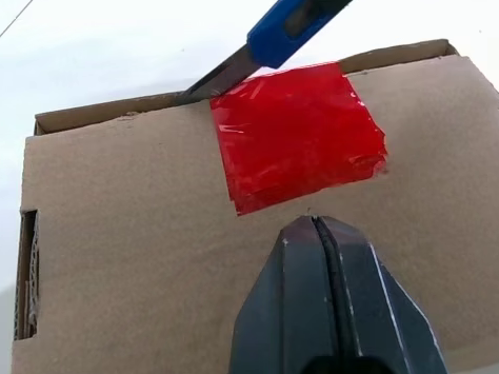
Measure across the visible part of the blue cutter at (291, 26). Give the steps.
Actual span ≈ 1.2 cm
Endpoints: (273, 7), (304, 41)
Span in the image = √((304 - 273)² + (41 - 7)²) = 46 px
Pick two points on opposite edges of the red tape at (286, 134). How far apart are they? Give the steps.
Actual span ≈ 4.6 cm
Endpoints: (221, 153), (367, 111)
Span in the image = √((367 - 221)² + (153 - 111)²) = 152 px
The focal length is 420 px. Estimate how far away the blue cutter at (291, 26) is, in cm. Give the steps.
Distance = focal length × actual span / span in the image = 420 × 1.2 / 46 = 11.0 cm
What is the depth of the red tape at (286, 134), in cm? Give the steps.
Distance = focal length × actual span / span in the image = 420 × 4.6 / 152 = 12.7 cm
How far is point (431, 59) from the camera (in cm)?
14.2
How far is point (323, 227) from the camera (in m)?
0.093
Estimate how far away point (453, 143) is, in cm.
12.0
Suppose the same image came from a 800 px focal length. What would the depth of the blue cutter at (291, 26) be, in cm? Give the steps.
Distance = focal length × actual span / span in the image = 800 × 1.2 / 46 = 20.9 cm
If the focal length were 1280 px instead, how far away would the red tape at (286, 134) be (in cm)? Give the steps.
Distance = focal length × actual span / span in the image = 1280 × 4.6 / 152 = 38.7 cm
